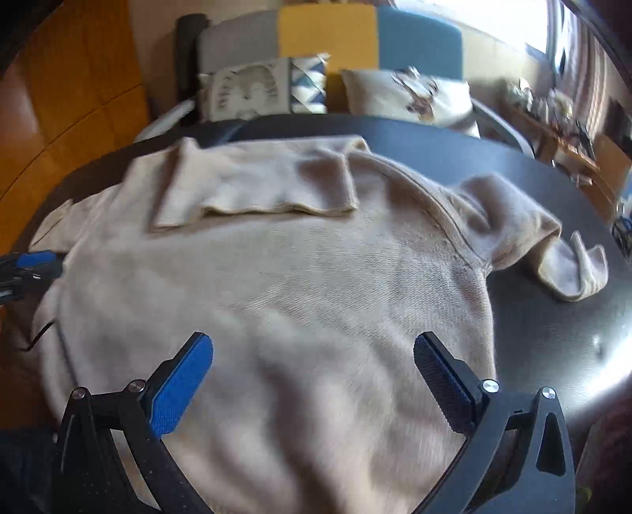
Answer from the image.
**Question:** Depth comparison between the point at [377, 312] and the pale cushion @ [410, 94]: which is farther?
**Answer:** the pale cushion @ [410, 94]

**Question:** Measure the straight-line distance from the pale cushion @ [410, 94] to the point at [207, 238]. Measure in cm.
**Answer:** 84.5 cm

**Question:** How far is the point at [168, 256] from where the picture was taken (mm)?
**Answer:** 187 mm

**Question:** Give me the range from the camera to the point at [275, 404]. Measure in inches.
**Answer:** 4.6 in

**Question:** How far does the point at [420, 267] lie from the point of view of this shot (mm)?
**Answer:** 165 mm

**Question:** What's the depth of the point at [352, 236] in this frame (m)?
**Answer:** 0.185 m

